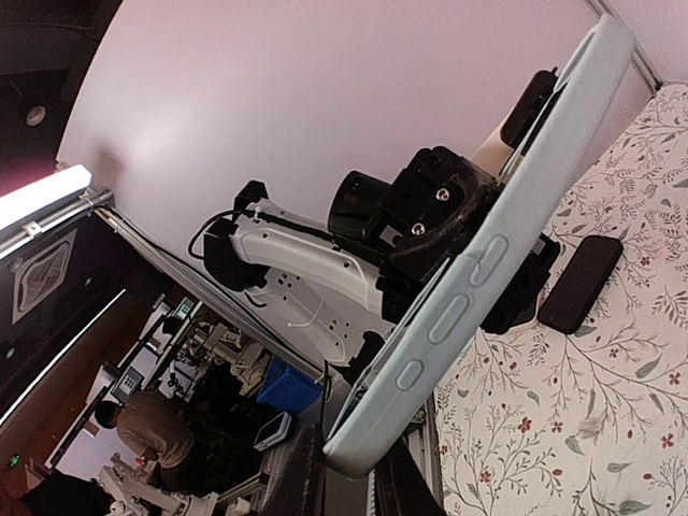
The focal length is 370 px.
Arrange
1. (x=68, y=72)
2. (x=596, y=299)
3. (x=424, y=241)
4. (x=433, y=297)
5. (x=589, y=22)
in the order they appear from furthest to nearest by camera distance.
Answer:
(x=68, y=72), (x=589, y=22), (x=596, y=299), (x=424, y=241), (x=433, y=297)

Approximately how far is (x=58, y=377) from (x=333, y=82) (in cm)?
518.5

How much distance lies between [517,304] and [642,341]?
259 millimetres

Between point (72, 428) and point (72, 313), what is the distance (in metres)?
2.19

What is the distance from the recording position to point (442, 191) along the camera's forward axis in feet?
0.58

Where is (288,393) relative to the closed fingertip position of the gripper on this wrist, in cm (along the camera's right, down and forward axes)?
(-14.7, 29.9, 79.1)

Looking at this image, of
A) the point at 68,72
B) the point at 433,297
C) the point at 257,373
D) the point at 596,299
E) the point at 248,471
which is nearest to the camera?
the point at 433,297

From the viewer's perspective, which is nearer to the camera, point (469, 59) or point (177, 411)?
point (469, 59)

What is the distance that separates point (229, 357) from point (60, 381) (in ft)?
13.71

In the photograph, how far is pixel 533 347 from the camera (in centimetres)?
43.9

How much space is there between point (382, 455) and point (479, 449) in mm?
406

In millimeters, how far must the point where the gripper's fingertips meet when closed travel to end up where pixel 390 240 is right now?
132

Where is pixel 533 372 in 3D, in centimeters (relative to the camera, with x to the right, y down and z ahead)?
(24.0, 14.8, 41.0)

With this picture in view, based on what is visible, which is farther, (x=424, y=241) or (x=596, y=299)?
(x=596, y=299)

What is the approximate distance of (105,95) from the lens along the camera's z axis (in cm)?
63.4

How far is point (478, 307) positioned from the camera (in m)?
0.07

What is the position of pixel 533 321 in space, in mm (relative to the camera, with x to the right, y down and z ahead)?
(266, 93, 467)

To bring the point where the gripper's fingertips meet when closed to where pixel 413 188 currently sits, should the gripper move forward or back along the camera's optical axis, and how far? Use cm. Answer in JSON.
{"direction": "forward", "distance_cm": 10.5}

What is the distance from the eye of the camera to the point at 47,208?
0.54m

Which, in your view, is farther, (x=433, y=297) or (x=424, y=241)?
(x=424, y=241)

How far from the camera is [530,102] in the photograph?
17.0cm

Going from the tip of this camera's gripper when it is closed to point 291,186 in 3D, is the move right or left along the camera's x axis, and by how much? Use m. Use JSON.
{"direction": "left", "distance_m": 0.106}

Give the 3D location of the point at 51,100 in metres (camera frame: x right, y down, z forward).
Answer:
(-2.080, -1.099, 1.842)

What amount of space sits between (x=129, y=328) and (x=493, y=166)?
18.961 ft

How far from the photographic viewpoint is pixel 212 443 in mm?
3144

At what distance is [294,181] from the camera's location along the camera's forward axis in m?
0.70

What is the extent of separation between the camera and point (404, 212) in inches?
7.87
